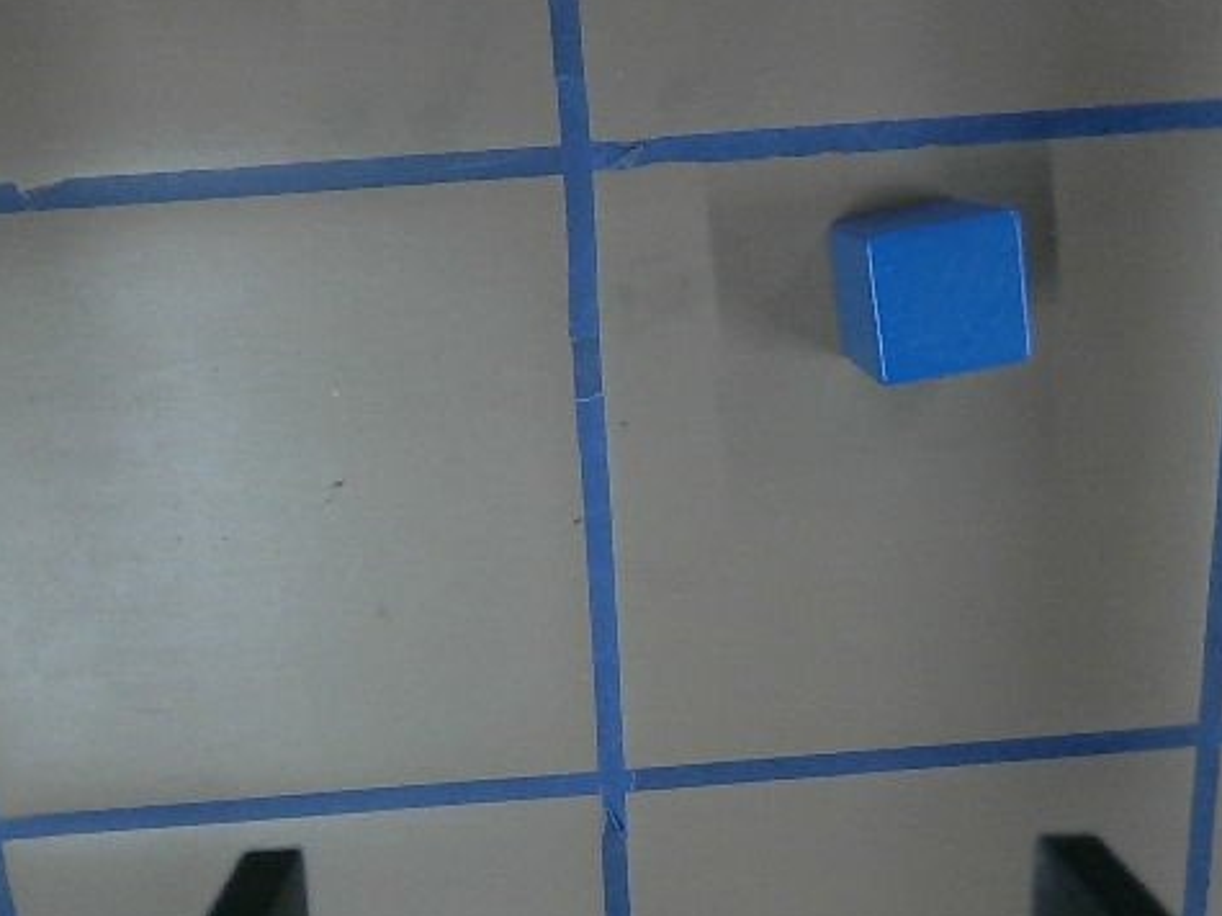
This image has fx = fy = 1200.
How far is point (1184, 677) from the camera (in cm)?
46.9
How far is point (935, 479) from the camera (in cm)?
44.4
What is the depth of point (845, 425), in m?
0.44
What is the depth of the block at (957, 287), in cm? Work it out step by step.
True span ≈ 6.3 cm
Opposite edges: (837, 305), (1025, 278)
Span in the image = √((1025 − 837)² + (305 − 278)²) = 190 px
Distance from the camera = focal length × true span ÷ span in the image = 1200 × 6.3 ÷ 190 = 39.8 cm
